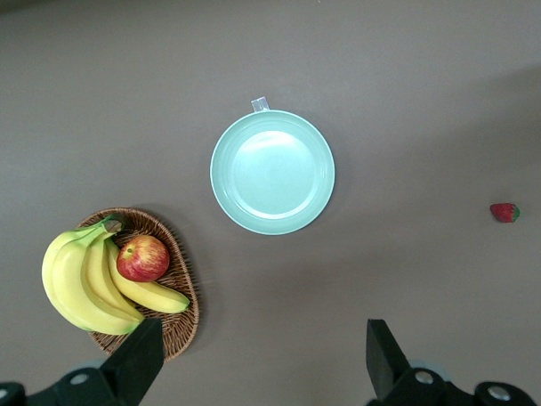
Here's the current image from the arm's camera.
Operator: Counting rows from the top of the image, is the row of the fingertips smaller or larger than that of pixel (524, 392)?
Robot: smaller
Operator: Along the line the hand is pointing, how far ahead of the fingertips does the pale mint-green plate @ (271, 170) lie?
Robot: ~409 millimeters
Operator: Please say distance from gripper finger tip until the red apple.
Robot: ~420 millimeters
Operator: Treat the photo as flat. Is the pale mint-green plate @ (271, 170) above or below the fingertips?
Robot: above
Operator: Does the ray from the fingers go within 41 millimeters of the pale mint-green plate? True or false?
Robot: false
